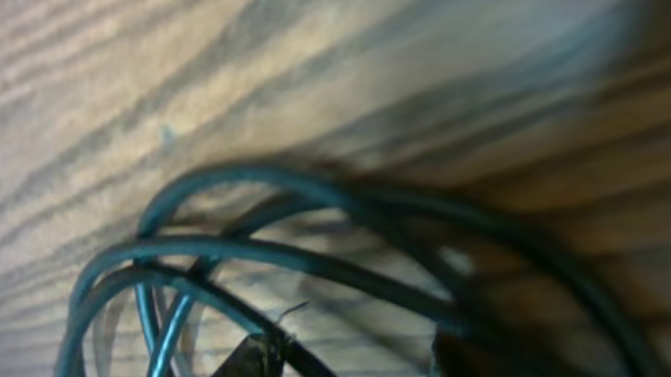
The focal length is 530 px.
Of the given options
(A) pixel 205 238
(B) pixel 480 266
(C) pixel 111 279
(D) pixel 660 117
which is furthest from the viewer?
(C) pixel 111 279

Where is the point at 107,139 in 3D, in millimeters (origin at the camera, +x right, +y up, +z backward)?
(-52, 11, -123)

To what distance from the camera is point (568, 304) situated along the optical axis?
3.19 inches

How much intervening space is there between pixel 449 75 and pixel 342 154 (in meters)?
0.02

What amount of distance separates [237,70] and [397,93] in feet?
0.10

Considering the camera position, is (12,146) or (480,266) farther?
(12,146)

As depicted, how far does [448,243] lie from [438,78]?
2.8 centimetres

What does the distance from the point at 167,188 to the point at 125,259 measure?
0.092 feet

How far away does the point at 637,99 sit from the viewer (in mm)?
65

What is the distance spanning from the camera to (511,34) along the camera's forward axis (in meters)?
0.07

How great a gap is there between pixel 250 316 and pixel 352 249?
0.109 feet

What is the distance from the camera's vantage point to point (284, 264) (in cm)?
10.7

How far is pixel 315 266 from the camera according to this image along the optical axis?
0.10 metres

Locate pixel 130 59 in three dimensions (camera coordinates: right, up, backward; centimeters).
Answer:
(-4.2, 2.7, -10.9)

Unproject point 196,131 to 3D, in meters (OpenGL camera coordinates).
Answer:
(-0.028, 0.012, -0.108)

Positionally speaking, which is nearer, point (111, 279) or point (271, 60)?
point (271, 60)

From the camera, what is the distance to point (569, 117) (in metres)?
0.07

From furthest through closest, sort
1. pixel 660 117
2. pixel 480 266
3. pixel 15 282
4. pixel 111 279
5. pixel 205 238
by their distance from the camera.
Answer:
pixel 15 282 → pixel 111 279 → pixel 205 238 → pixel 480 266 → pixel 660 117

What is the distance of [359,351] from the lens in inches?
4.29

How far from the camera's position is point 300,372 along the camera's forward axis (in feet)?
0.37

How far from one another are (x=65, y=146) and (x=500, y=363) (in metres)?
0.11

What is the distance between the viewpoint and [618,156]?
0.227 feet

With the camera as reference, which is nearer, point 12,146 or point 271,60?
point 271,60
